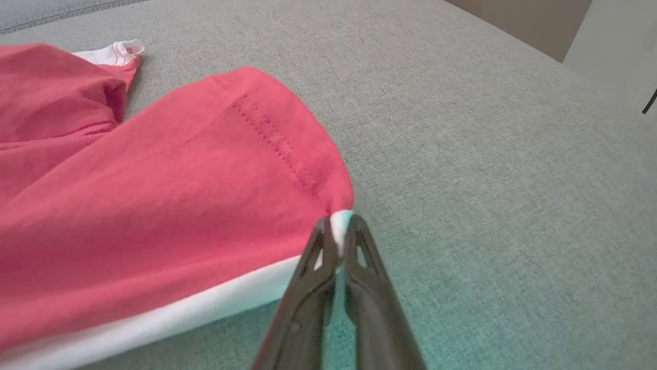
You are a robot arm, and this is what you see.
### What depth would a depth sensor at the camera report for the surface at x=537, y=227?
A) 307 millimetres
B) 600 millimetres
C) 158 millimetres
C

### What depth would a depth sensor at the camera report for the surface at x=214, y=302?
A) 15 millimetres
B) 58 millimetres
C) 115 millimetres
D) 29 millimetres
C

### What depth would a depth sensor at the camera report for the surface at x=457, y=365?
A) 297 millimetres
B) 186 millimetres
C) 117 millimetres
C

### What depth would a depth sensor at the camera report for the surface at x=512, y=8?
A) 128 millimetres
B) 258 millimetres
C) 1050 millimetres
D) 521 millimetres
D

